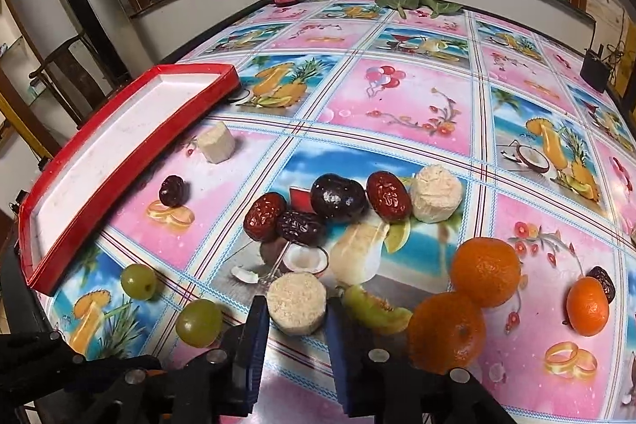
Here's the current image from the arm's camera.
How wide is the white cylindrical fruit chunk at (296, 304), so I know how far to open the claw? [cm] 2.5
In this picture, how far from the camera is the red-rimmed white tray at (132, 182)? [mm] 224
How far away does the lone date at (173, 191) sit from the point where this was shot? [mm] 184
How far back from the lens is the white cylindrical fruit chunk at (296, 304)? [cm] 11.2
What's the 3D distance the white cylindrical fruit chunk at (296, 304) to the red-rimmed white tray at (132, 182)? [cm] 20.8
